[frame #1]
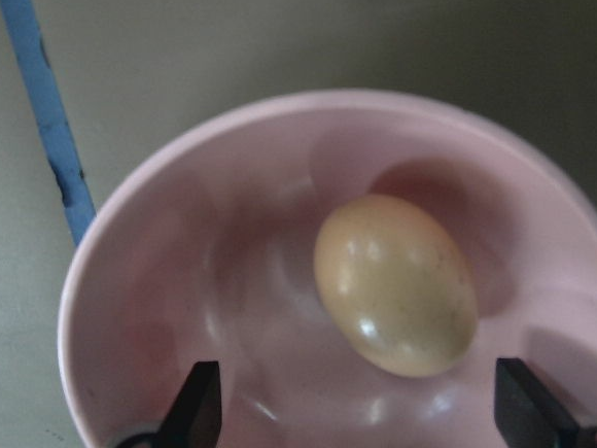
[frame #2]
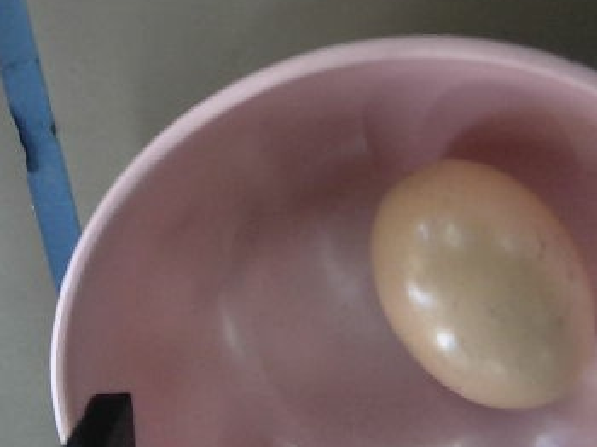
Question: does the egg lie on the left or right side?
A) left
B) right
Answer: B

